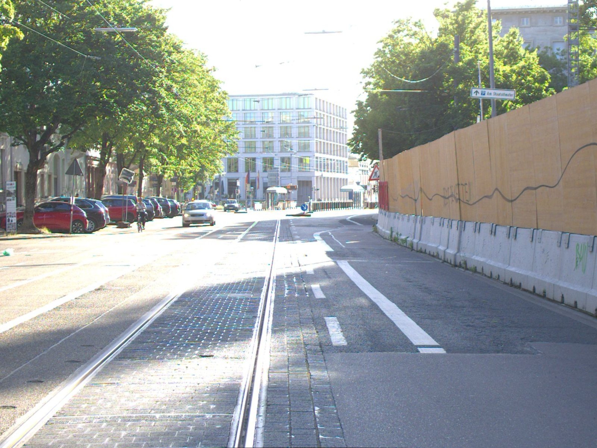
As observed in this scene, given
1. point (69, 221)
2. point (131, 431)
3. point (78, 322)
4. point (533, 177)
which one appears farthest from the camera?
point (69, 221)

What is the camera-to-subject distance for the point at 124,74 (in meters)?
52.3

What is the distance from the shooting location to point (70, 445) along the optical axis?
7.93 metres

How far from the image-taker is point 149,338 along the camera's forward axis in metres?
13.8

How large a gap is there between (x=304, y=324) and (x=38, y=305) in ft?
16.0

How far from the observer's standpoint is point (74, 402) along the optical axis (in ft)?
31.9

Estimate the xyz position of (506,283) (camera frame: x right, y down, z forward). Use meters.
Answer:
(3.75, 1.06, 23.05)

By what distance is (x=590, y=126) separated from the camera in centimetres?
1727

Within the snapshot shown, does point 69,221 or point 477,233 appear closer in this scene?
point 477,233

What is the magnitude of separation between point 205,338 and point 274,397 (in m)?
4.14

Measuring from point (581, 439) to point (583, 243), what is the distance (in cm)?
1005

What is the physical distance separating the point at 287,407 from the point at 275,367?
2.07 meters

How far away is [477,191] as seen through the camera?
2796 centimetres

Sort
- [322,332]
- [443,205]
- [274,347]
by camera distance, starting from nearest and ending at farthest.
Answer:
[274,347], [322,332], [443,205]

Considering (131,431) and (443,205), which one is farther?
(443,205)

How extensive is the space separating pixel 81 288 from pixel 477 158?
9.95 meters

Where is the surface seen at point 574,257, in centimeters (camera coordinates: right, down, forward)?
(400, 48, 1855)

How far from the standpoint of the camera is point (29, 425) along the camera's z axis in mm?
8596

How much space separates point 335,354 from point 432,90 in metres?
58.6

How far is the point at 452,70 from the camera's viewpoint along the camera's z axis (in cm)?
6897

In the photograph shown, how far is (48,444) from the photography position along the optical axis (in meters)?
7.95

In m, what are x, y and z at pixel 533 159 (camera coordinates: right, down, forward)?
(3.96, -1.07, 21.51)

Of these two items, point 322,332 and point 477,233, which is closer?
point 322,332
